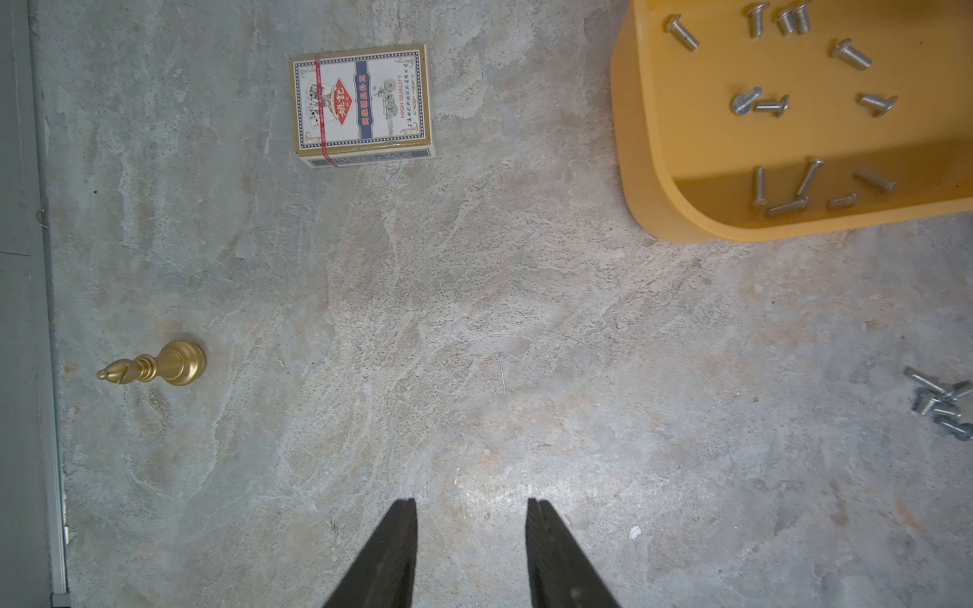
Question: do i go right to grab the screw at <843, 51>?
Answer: Yes.

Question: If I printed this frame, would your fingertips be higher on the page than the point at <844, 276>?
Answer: No.

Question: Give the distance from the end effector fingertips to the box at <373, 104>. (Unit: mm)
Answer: Roughly 220 millimetres.

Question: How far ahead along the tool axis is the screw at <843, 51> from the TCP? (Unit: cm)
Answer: Roughly 19.9 centimetres.

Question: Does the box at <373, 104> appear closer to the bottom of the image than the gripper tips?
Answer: No.

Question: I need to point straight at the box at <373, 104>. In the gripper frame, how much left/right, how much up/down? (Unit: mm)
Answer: Left by 63 millimetres, then up by 104 millimetres.

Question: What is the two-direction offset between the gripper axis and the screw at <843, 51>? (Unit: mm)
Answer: Right by 231 millimetres, then up by 131 millimetres.

